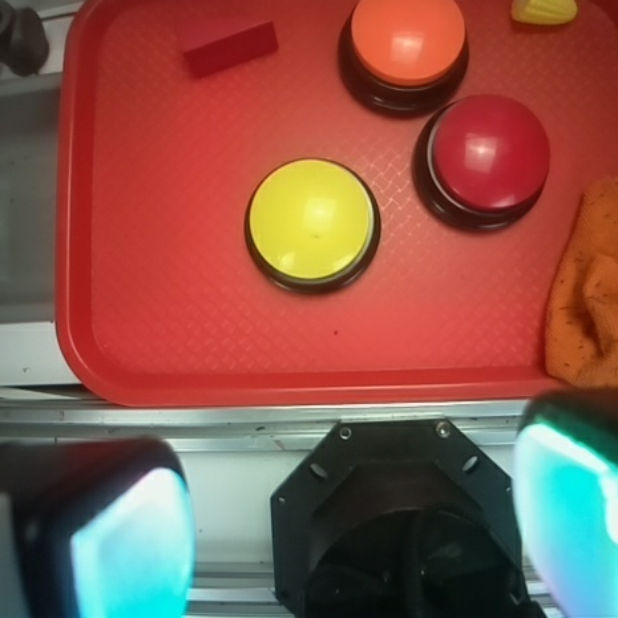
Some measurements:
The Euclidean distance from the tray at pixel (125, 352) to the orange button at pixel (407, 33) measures 267 mm.
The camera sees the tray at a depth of 283 mm.
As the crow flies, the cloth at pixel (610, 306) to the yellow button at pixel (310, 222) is 188 mm.
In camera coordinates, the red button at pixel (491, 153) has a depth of 254 mm.
